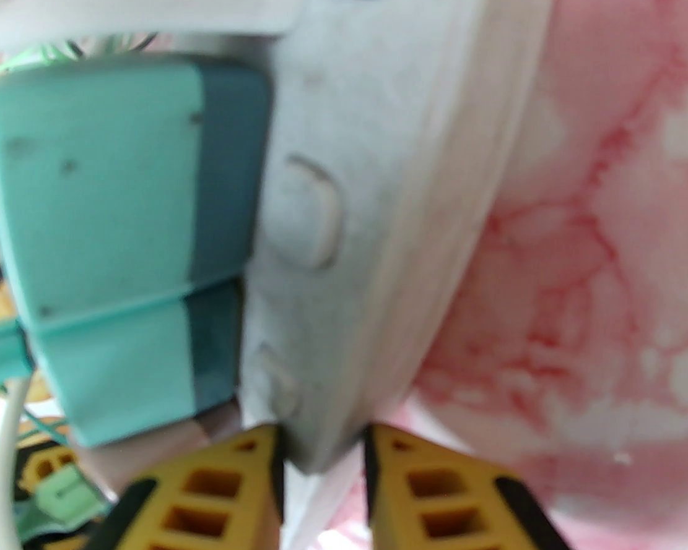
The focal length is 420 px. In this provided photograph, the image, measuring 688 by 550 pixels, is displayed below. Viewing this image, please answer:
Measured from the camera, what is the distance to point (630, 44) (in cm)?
4.4

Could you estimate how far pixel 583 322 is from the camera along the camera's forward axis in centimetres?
6.5

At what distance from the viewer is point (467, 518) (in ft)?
0.203

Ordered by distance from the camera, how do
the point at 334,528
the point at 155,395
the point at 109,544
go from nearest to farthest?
the point at 109,544, the point at 155,395, the point at 334,528

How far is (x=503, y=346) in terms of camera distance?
8.0 cm

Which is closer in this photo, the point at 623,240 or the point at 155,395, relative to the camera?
the point at 623,240

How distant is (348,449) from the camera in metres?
0.093

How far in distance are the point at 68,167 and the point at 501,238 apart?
0.238 ft

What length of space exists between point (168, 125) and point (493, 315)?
0.068 meters

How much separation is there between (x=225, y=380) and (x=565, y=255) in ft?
0.263

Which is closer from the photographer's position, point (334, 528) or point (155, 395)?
point (155, 395)

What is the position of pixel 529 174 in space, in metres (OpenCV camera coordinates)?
(0.033, -0.017, 0.065)

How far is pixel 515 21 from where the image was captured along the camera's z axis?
43 mm

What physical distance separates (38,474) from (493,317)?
16.1 cm

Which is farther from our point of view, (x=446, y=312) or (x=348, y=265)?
(x=446, y=312)

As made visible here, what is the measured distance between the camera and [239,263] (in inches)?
3.01

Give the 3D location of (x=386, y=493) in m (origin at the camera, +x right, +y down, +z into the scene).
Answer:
(0.008, 0.038, 0.064)

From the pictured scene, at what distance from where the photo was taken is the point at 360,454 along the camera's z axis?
0.104m

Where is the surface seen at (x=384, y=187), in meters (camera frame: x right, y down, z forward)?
(0.005, -0.011, 0.053)

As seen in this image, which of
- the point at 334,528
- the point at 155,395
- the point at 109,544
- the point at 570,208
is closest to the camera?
the point at 109,544

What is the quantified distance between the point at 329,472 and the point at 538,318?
0.204 feet

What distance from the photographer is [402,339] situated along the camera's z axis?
74 mm

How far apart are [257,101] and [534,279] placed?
5.7 cm
